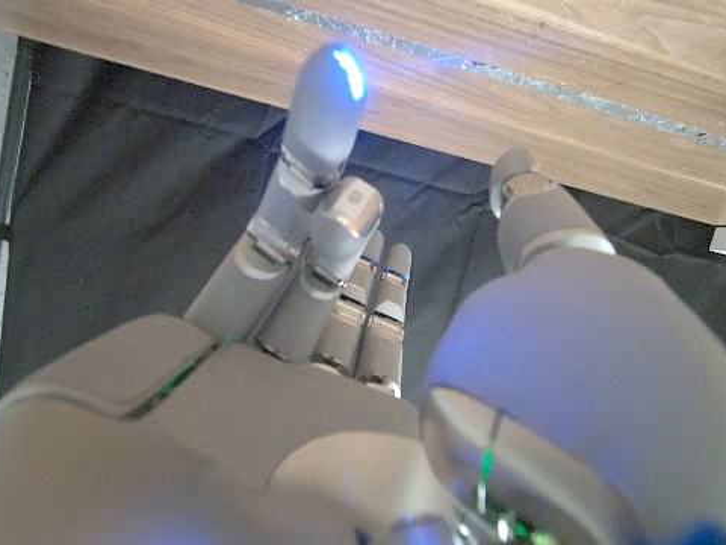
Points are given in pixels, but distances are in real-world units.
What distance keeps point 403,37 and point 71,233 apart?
576 mm

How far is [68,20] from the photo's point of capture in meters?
0.381

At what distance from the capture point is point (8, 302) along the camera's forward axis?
528mm

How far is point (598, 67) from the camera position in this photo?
0.277 meters

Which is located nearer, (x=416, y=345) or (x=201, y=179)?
(x=201, y=179)

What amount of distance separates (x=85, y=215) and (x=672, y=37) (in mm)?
718

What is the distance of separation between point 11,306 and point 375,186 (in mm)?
636

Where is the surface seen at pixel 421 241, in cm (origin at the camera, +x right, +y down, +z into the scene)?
(10.5, -5.1, 62.1)

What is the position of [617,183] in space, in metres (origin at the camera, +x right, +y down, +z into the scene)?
(0.405, -0.129, 0.558)

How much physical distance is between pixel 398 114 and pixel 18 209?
23.82 inches

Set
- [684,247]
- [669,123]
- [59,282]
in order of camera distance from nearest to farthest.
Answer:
1. [669,123]
2. [59,282]
3. [684,247]

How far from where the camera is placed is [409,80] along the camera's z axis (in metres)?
0.362

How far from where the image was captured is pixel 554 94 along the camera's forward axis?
0.331 metres

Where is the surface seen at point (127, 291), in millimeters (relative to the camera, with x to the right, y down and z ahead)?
(-400, 30, 552)

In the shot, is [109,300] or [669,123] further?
[109,300]

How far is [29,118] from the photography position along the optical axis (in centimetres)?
50.1

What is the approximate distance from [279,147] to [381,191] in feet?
0.611

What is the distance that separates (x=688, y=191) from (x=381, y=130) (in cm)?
46.5

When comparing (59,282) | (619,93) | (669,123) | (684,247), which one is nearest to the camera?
(619,93)

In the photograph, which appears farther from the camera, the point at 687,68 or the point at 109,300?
the point at 109,300

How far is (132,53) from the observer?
1.437ft

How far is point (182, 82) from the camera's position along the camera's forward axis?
52.5 cm

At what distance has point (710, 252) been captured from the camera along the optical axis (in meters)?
0.731
